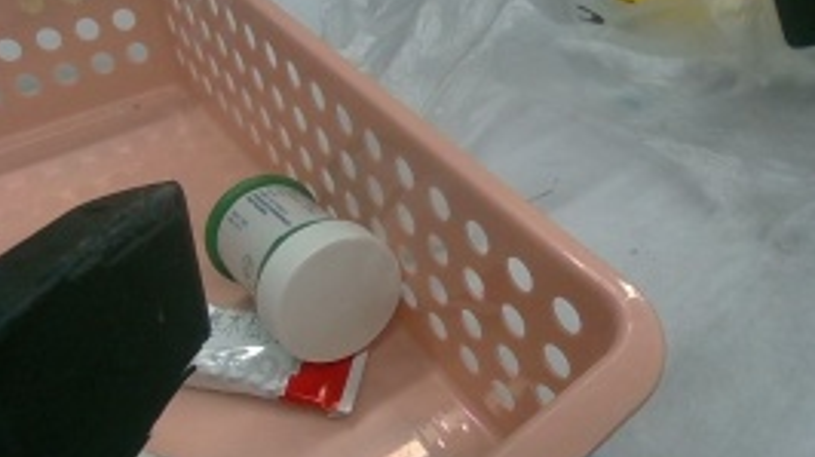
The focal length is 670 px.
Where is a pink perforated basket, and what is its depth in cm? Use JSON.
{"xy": [136, 75], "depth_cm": 30.0}
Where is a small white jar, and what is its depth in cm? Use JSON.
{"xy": [317, 268], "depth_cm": 17.9}
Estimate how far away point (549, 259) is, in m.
0.14
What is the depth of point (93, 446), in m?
0.06
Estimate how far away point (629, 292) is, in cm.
12.9
